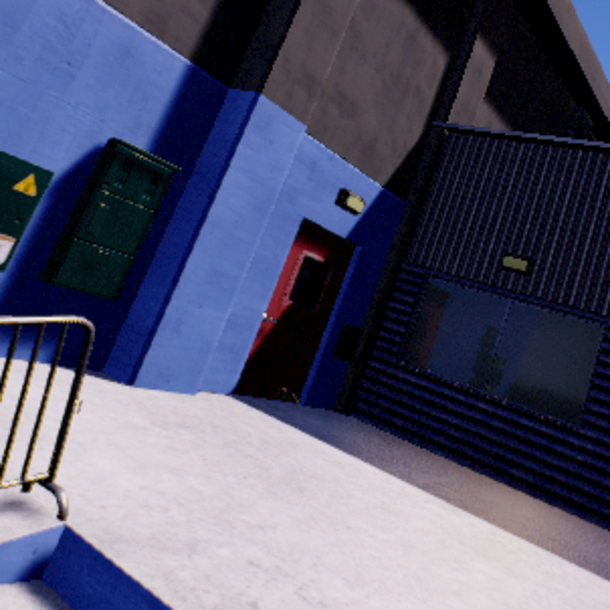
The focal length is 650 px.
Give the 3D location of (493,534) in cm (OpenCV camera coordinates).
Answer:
(178, 207, 626)

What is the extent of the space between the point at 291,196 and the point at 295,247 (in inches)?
31.9

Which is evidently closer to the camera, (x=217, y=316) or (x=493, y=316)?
(x=217, y=316)

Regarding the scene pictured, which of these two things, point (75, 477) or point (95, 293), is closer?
point (75, 477)

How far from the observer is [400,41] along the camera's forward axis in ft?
31.4

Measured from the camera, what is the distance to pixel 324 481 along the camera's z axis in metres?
6.24

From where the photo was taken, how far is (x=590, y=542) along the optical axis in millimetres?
7223

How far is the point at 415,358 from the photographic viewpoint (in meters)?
10.5

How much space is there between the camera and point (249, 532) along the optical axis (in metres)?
4.46

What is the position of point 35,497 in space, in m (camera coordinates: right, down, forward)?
(-1.34, 0.94, 4.03)

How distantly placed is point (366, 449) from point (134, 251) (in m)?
3.62

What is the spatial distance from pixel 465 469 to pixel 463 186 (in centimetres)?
436

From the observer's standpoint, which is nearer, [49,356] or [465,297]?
[49,356]

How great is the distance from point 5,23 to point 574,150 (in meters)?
7.59

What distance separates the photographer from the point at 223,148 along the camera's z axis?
7.76 metres

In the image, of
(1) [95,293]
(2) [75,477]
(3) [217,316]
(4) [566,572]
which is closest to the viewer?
(2) [75,477]

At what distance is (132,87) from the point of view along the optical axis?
7.11 metres

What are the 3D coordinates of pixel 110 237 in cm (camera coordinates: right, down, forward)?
(-196, -77, 728)

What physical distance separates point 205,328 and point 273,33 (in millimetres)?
3645

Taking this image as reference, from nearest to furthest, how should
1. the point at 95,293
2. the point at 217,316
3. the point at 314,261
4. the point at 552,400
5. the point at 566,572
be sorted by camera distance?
the point at 566,572 < the point at 95,293 < the point at 217,316 < the point at 552,400 < the point at 314,261

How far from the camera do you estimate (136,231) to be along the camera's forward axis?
7.48m

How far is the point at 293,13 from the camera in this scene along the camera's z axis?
302 inches

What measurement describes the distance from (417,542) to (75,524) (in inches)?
101
